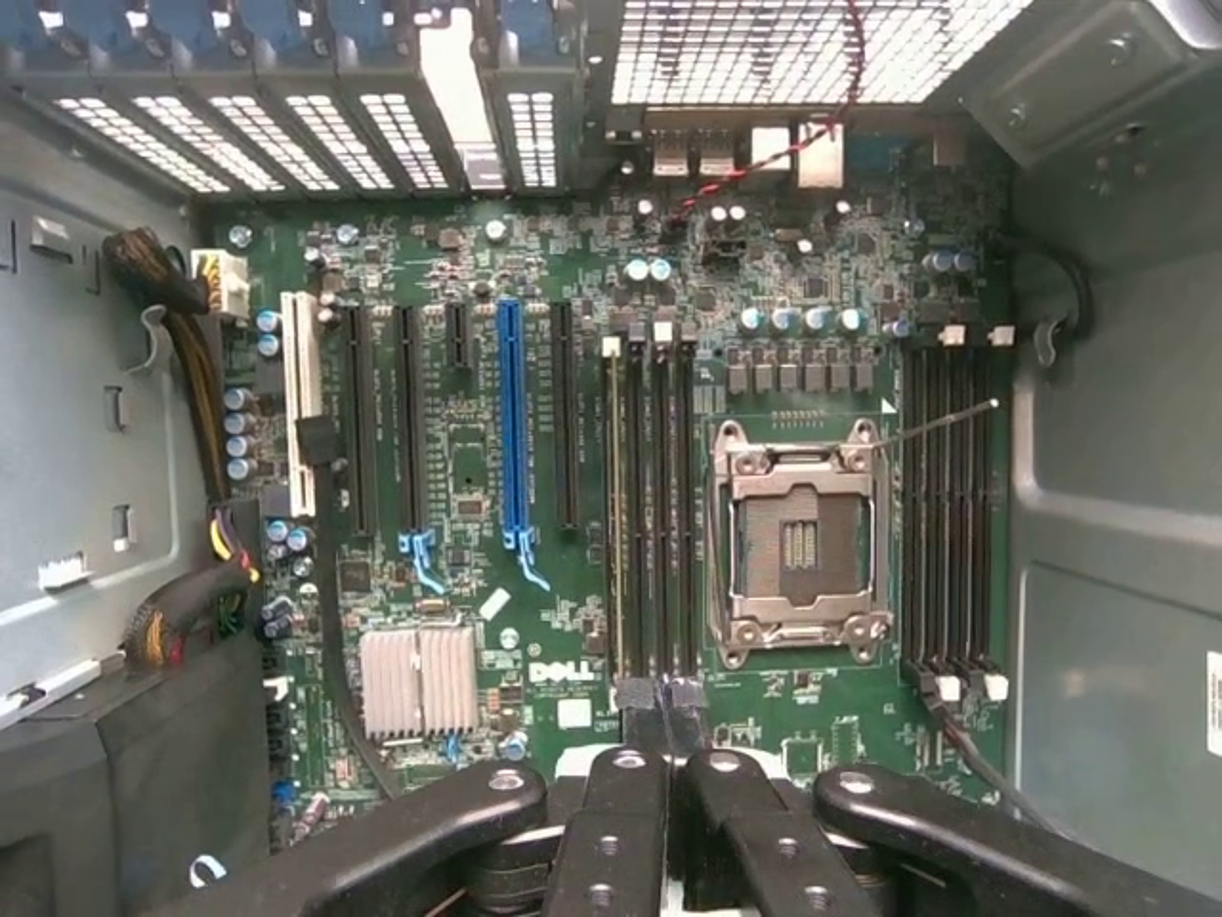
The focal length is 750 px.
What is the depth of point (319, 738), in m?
0.312
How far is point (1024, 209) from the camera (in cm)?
30.6
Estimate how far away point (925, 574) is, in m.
0.320
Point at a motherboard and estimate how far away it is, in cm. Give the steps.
Position in the image: (621, 415)
Edge pixels: (236, 491), (1007, 464)
Apparent span = sqrt((1007 - 236)^2 + (491 - 464)^2) = 771 px
Physical span ≈ 32.2 cm
Distance from the camera = focal length * physical span / apparent span = 750 * 32.2 / 771 = 31.3 cm
